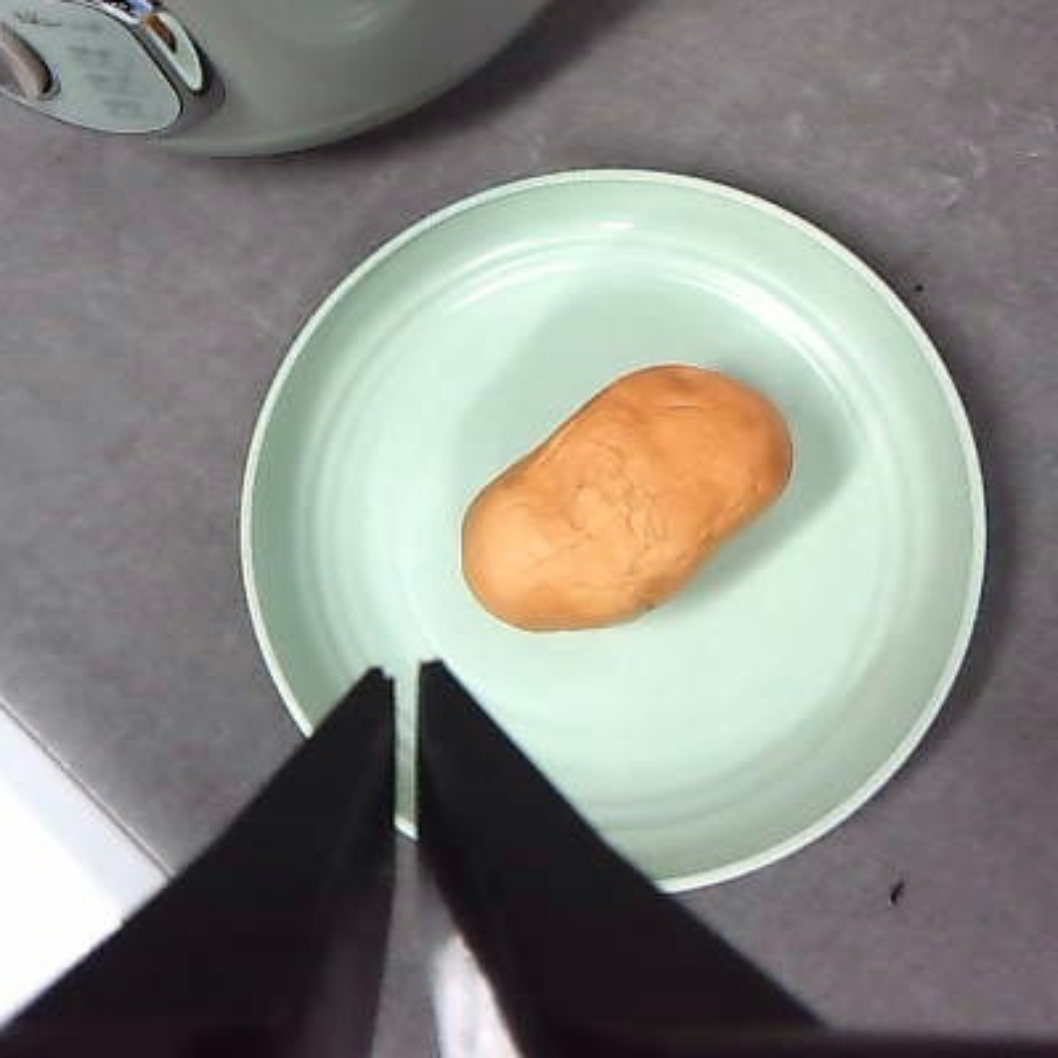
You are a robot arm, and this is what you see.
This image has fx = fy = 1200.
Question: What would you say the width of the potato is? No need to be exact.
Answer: Somewhere near 5 centimeters.

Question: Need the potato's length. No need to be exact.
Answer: 9 centimeters end to end.

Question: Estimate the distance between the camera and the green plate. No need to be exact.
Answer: It's roughly 32 centimeters from the lens.

